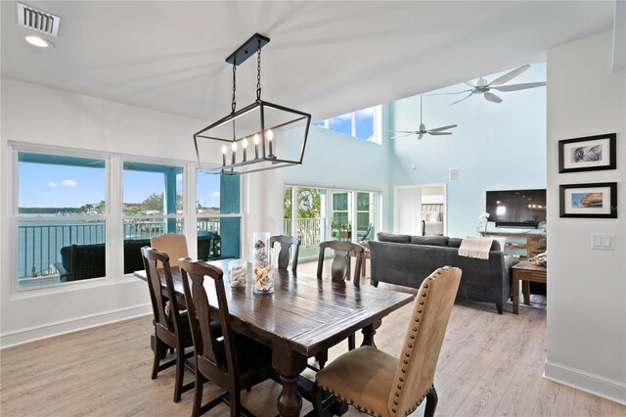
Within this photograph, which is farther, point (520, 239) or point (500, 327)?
point (520, 239)

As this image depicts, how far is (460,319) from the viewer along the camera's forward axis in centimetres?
373

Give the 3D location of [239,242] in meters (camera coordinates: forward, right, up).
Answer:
(5.16, -1.24, -0.57)

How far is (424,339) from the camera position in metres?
1.41

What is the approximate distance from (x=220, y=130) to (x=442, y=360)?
4122 millimetres

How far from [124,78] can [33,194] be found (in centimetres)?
165

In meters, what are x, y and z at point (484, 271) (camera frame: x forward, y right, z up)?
(3.85, 2.14, -0.79)

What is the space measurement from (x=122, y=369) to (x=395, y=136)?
8.57 meters

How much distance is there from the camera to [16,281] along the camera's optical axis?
3191mm

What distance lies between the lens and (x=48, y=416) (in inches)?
80.8

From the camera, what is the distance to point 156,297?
7.80 feet

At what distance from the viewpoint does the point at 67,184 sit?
3582mm

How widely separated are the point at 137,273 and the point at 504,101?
26.7 feet

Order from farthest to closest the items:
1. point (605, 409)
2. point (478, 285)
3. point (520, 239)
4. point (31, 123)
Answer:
point (520, 239) > point (478, 285) > point (31, 123) > point (605, 409)

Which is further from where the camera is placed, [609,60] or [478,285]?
[478,285]

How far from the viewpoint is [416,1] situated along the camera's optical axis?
1.92 m

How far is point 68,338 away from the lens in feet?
10.7

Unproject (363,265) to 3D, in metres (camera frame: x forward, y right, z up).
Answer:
(5.69, 0.93, -1.06)

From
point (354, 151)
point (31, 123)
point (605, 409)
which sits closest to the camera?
point (605, 409)

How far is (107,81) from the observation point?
3141 mm

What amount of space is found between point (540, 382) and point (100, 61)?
4.51 meters

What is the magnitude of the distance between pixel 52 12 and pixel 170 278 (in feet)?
6.26

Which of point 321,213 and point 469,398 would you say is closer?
point 469,398
